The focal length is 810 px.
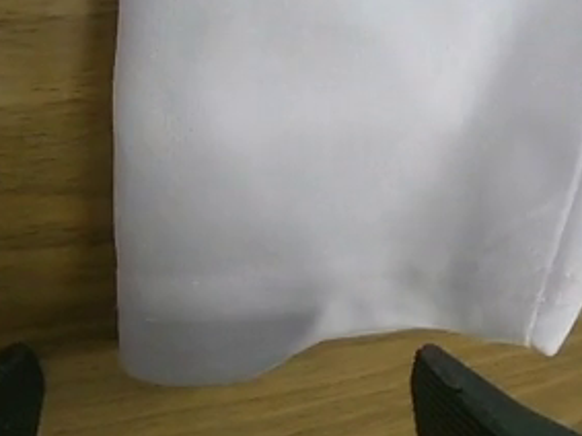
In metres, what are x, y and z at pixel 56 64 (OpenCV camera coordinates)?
(-0.038, -0.025, 0.131)

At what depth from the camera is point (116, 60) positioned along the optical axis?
0.444 ft

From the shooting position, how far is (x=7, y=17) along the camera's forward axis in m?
0.125

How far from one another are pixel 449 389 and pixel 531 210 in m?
0.068

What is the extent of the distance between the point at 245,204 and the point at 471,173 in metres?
0.054

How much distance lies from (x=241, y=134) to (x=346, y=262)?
0.131 feet

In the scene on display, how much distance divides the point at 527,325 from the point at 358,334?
0.124 feet

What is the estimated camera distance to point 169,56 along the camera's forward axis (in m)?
0.139

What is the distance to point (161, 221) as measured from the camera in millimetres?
147

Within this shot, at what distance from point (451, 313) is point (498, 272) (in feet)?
0.047

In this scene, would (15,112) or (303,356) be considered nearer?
(15,112)

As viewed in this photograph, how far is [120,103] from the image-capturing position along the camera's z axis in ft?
0.449

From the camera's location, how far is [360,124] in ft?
0.539

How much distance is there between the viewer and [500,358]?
0.216 m

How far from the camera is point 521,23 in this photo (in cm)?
17.3

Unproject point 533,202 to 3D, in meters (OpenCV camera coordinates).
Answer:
(0.053, -0.003, 0.179)

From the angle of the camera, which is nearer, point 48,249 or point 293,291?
point 48,249

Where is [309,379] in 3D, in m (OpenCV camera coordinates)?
(0.004, 0.037, 0.185)

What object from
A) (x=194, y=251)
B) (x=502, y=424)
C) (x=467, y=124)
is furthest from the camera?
(x=467, y=124)

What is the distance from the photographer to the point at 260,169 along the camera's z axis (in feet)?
0.516

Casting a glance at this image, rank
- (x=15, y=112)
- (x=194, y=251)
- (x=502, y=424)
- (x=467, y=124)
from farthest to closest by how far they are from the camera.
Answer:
1. (x=467, y=124)
2. (x=194, y=251)
3. (x=15, y=112)
4. (x=502, y=424)

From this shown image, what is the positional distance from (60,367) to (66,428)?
1.5cm

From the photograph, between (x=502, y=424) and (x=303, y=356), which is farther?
(x=303, y=356)
